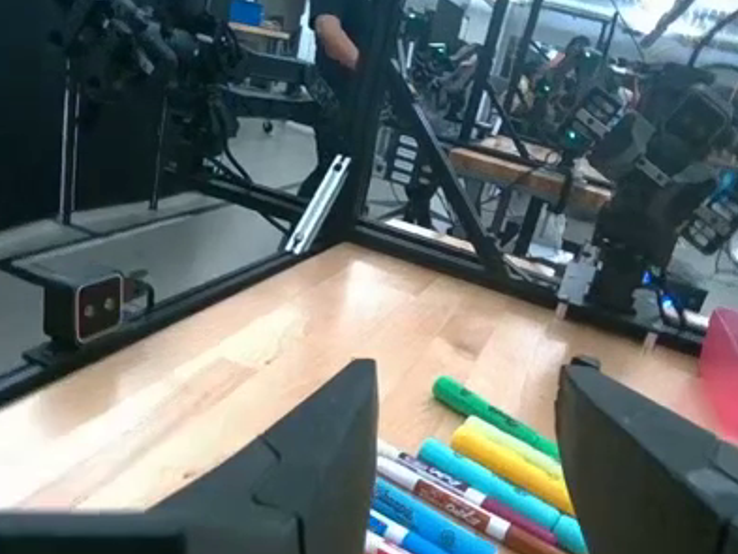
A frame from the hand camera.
The camera sees the spot at pixel x=380, y=515 at a depth of 33.8 centimetres.
In camera coordinates, the spot at pixel x=92, y=453 has a depth of 37.8 centimetres.
The spot at pixel x=85, y=160 lies at roughly 260.2 centimetres from the camera.
Out of the spot at pixel x=718, y=419 and the spot at pixel x=397, y=442, closest to the camera is the spot at pixel x=397, y=442.
The depth of the spot at pixel x=77, y=154 is 257.1 centimetres.
The distance between the lens and the spot at pixel x=675, y=96 is 56.4 centimetres.
Between the spot at pixel x=397, y=442 and the spot at pixel x=380, y=515, the distance is 11.0 centimetres.
The distance from the spot at pixel x=92, y=453 to the spot at pixel x=85, y=160 is 251.2 centimetres.
